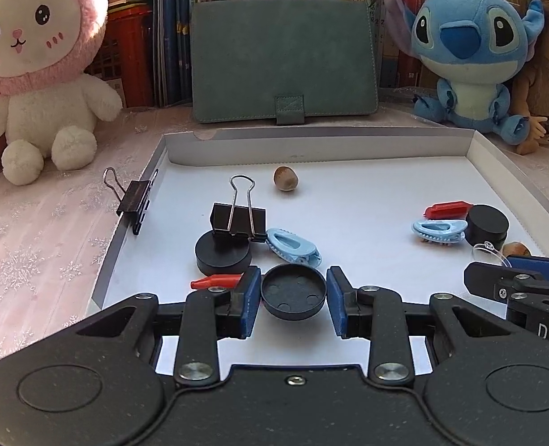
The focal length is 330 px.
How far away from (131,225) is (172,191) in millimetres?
60

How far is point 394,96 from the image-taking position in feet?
1.317

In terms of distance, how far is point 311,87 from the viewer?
34.9cm

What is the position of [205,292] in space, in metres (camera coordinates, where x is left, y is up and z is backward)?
(0.022, -0.022, -0.102)

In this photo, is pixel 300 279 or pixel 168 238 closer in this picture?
pixel 300 279

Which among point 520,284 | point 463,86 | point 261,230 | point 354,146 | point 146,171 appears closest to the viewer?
point 520,284

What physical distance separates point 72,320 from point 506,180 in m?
0.339

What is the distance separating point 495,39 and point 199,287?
35.7 cm

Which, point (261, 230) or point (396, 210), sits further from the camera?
point (396, 210)

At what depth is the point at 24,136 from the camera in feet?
0.873

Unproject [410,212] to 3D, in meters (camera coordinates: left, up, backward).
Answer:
(-0.101, 0.007, -0.234)

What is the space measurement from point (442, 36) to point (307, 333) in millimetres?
323

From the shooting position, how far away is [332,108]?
14.00 inches

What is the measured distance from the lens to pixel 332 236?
0.713 feet

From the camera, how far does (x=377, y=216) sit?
0.231 meters

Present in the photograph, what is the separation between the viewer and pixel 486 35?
252mm

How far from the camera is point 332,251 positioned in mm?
207

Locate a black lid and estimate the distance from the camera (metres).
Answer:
(293, 292), 0.164 metres
